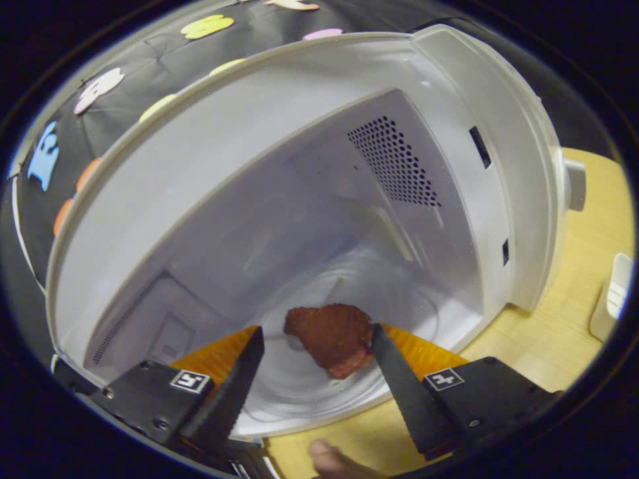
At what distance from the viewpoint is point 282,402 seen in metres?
0.14

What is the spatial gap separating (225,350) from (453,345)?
6.18 inches

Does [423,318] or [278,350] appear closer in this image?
[423,318]

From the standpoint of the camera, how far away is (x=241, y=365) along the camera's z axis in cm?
8.7

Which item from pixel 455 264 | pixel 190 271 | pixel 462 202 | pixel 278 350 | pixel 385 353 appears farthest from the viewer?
pixel 190 271

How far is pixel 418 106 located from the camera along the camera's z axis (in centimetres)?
6.5

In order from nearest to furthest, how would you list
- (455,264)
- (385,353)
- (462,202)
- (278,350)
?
(462,202), (385,353), (455,264), (278,350)

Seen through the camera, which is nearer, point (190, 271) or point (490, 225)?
point (490, 225)

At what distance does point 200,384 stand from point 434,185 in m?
0.15

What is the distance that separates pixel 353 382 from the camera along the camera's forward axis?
0.460 ft

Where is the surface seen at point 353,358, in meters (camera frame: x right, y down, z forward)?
(0.026, 0.097, 0.131)

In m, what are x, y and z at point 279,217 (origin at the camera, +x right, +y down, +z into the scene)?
(-0.052, -0.034, 0.278)

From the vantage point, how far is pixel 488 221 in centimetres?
9.4

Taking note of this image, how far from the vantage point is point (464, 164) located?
0.08m

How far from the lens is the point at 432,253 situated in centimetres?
15.2

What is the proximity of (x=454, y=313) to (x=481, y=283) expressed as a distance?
3.9cm

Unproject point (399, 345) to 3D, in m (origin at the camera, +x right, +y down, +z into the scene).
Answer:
(0.046, 0.067, 0.101)

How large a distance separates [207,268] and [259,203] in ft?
0.40

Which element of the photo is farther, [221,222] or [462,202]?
[221,222]

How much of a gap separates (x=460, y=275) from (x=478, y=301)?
0.101 ft

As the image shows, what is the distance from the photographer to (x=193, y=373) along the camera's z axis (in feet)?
0.20

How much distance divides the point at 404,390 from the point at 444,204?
0.372ft

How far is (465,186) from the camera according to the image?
84mm
